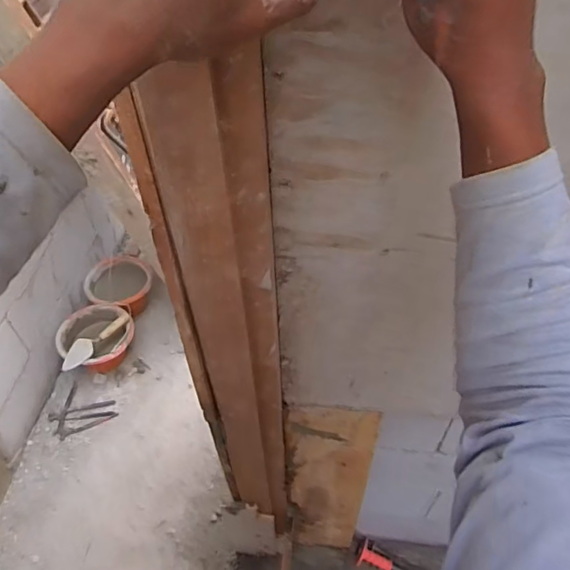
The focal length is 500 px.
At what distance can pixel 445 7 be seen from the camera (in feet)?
0.854

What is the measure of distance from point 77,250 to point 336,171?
157.5cm

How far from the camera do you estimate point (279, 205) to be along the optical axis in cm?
55.4

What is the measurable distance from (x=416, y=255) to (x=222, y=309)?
243 mm

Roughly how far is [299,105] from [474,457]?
331 mm

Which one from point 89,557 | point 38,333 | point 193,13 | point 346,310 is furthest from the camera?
point 38,333

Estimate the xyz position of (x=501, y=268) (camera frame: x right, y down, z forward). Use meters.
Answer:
(0.135, -0.011, 0.310)

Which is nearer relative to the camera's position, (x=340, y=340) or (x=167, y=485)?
(x=340, y=340)

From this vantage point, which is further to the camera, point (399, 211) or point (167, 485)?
point (167, 485)

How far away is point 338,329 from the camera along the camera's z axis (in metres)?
0.711

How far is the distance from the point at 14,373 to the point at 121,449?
16.14 inches

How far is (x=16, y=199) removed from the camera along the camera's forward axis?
290 millimetres

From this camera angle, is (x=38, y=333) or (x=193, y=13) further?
(x=38, y=333)

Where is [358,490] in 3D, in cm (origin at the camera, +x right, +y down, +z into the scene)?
(15.9, 44.3, 106.6)

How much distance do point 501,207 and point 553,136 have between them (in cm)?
21.2

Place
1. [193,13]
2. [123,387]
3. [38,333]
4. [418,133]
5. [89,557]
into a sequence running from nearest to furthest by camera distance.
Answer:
[193,13]
[418,133]
[89,557]
[38,333]
[123,387]

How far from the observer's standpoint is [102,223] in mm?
2100

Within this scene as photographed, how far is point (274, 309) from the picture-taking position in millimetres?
668

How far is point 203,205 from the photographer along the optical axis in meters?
0.504

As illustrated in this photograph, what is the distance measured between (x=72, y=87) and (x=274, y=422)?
2.343 feet

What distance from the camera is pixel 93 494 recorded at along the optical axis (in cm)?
153.6

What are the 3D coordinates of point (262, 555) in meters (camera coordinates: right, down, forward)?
(-0.064, 0.770, 1.400)

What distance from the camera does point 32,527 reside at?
1.467m
